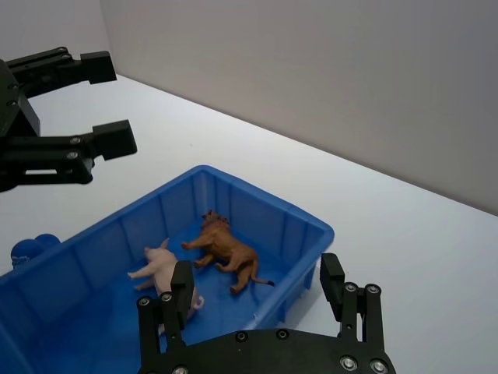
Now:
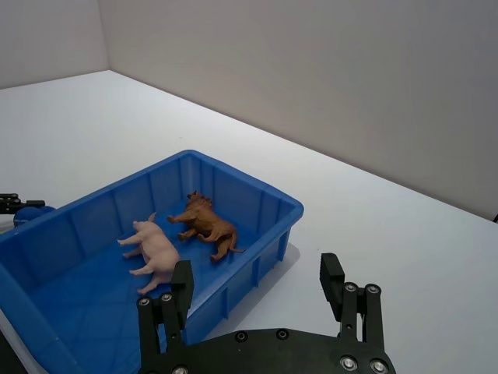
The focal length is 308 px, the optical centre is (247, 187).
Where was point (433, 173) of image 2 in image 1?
[472, 180]
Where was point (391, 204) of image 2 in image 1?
[425, 216]
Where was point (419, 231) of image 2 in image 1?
[460, 249]
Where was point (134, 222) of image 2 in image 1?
[145, 249]
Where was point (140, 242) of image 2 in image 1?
[152, 274]
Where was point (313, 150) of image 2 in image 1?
[334, 156]
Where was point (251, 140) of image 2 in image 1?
[267, 147]
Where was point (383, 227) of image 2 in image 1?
[419, 244]
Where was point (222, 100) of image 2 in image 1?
[235, 104]
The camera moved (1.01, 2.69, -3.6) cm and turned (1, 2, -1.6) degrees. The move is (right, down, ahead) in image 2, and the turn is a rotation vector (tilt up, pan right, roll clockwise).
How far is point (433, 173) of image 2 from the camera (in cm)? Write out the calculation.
In image 1: (472, 180)
Lens distortion: small
Without the rotation = (472, 180) rotated by (-1, -2, 1.6) degrees = (456, 191)
Disparity in x = 456 − 433 = 23 px
Pixels from centre = 456 − 247 = 209 px
Depth = (focal length × move right − pixels from centre × move ahead) ÷ disparity = (308 × 1.01 − 209 × (-3.6)) ÷ 23 = (311.08 − (-752.4)) ÷ 23 = 1063.48 ÷ 23 = 46.2 cm
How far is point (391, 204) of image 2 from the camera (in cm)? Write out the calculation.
In image 1: (425, 216)
Lens distortion: small
Without the rotation = (425, 216) rotated by (-1, -2, 1.6) degrees = (410, 226)
Disparity in y = 226 − 204 = 22 px
Pixels from centre = 226 − 187 = 39 px
Depth = (focal length × move down − pixels from centre × move ahead) ÷ disparity = (308 × 2.69 − 39 × (-3.6)) ÷ 22 = (828.52 − (-140.4)) ÷ 22 = 968.92 ÷ 22 = 44.0 cm
